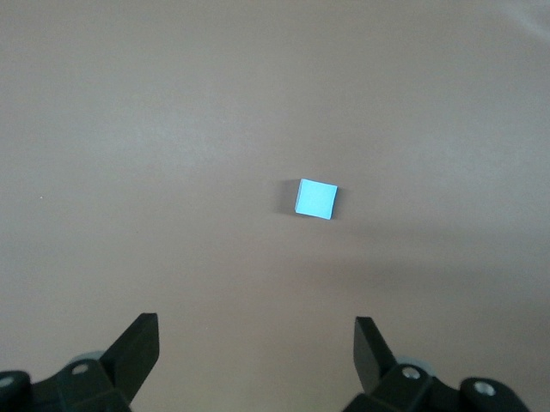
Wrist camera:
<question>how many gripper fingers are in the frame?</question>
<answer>Two.</answer>
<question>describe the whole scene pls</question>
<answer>The camera looks at a mostly bare greyish-beige surface with a single light blue block near the middle, casting soft shadows to either side. Two black gripper fingers with metal screws reach in from the bottom left and bottom right. Neither finger is touching the block.</answer>
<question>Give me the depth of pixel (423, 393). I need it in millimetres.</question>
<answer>The image puts pixel (423, 393) at a depth of 97 millimeters.</answer>
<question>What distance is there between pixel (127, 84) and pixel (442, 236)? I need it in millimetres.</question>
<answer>As the crow flies, pixel (127, 84) to pixel (442, 236) is 668 millimeters.</answer>
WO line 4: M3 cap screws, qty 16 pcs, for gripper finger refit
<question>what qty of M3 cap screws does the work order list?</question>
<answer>It lists 16 pcs.</answer>
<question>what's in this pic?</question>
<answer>A light blue block sitting on a plain greyish-beige surface, with black gripper fingers at the bottom edge.</answer>
